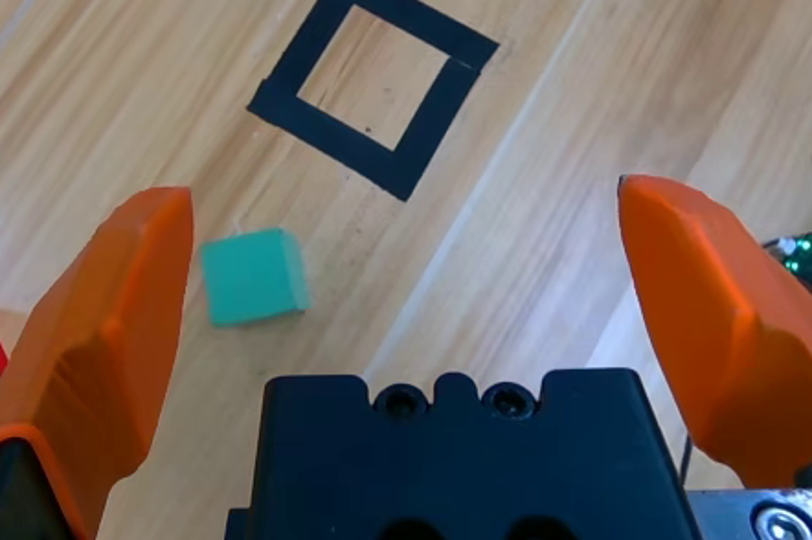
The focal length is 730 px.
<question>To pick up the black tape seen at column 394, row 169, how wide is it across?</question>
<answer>Roughly 10.1 cm.</answer>
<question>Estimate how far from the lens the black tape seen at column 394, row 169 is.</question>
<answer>Roughly 38.6 cm.</answer>
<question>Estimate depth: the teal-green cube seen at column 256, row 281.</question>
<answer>Roughly 34.0 cm.</answer>
